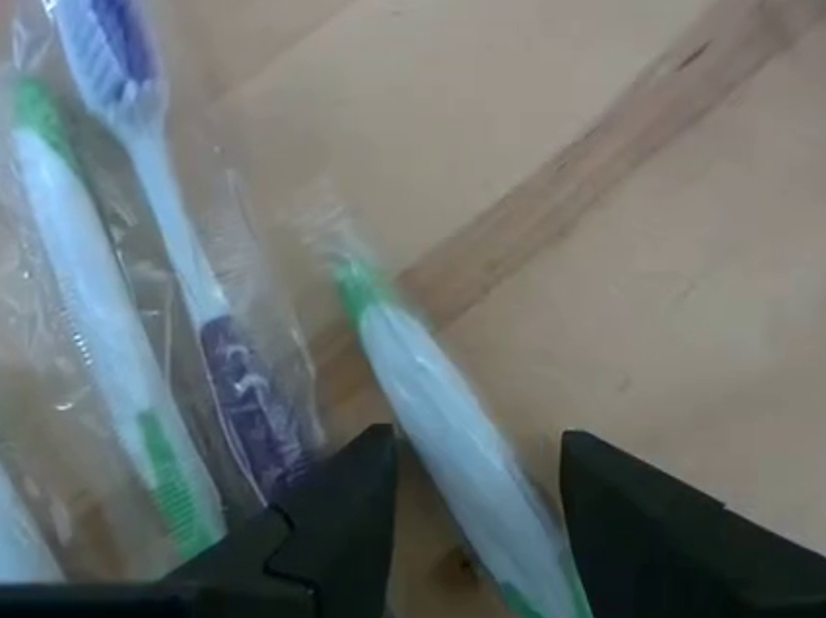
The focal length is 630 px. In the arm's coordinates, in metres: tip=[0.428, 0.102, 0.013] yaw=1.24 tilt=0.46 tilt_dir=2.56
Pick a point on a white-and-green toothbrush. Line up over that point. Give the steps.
White-and-green toothbrush: at (436, 407)
Spot straight below the gripper: (479, 453)
Gap right in the picture: about -0.008 m
Gap up in the picture: about 0.008 m
Picture right, in the arm's axes = (cos(yaw), sin(yaw)) = (cos(1.24), sin(1.24)) = (0.325, 0.946)
Picture up, in the arm's axes = (-sin(yaw), cos(yaw)) = (-0.946, 0.325)
Move = gap right * picture right + gap up * picture up = -0.008 * (0.325, 0.946) + 0.008 * (-0.946, 0.325) = (-0.010, -0.005) m
New position = tip + move = (0.428, 0.102) + (-0.010, -0.005) = (0.418, 0.097) m
Distance to move = sqrt((-0.010)^2 + (-0.005)^2) = 0.011 m
Already lined up (within 0.02 m)? 0.011 < 0.02, so yes
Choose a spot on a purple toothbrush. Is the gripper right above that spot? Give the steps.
Purple toothbrush: at (183, 224)
Spot straight below the gripper: (479, 453)
Gap right in the picture: about -0.049 m
Gap up in the picture: about 0.037 m
Picture right, in the arm's axes = (cos(yaw), sin(yaw)) = (cos(1.24), sin(1.24)) = (0.325, 0.946)
Picture up, in the arm's axes = (-sin(yaw), cos(yaw)) = (-0.946, 0.325)
Move = gap right * picture right + gap up * picture up = -0.049 * (0.325, 0.946) + 0.037 * (-0.946, 0.325) = (-0.051, -0.034) m
New position = tip + move = (0.428, 0.102) + (-0.051, -0.034) = (0.377, 0.068) m
Distance to move = sqrt((-0.051)^2 + (-0.034)^2) = 0.061 m
Lined up (within 0.02 m)? 0.061 >= 0.02, so no
